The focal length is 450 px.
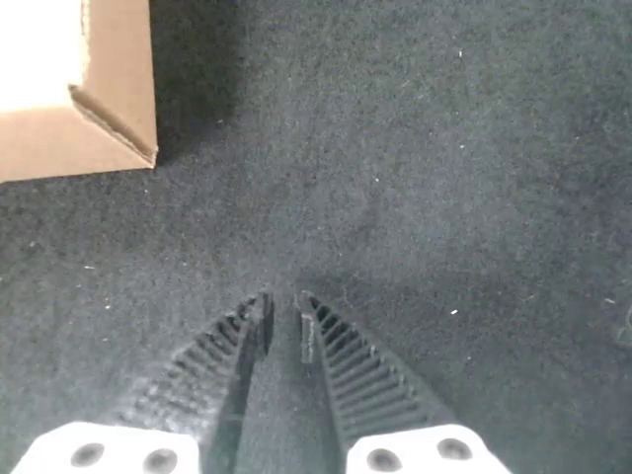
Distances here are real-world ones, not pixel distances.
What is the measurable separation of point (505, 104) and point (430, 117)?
0.03 m

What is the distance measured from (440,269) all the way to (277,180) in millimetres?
60

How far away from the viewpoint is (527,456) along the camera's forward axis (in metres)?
0.14

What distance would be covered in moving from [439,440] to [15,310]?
5.27 inches

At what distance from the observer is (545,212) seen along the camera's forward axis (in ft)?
0.47

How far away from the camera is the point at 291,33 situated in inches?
5.95

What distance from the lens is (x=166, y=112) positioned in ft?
0.49

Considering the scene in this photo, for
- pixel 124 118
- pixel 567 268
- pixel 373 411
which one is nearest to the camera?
pixel 373 411

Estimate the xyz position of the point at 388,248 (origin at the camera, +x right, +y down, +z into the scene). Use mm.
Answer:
(25, 5, 144)

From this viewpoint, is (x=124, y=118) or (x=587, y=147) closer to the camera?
(x=124, y=118)

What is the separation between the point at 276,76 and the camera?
150 millimetres

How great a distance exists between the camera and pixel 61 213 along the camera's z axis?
0.15m

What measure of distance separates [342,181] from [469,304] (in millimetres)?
56

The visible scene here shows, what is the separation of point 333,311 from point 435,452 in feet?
0.16

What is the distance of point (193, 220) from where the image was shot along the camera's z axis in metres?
0.15

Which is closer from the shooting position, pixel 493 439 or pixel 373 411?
pixel 373 411

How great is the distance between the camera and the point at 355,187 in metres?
0.15

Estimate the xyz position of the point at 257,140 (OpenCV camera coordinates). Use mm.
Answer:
(-18, -30, 148)

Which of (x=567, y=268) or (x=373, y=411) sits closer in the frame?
(x=373, y=411)

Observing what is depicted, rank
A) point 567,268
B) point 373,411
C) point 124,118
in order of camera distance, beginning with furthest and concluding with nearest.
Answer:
point 567,268, point 124,118, point 373,411

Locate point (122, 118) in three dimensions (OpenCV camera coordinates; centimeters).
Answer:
(-4.9, -3.0, 11.7)

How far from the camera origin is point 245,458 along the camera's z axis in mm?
139

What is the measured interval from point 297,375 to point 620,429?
9.9cm
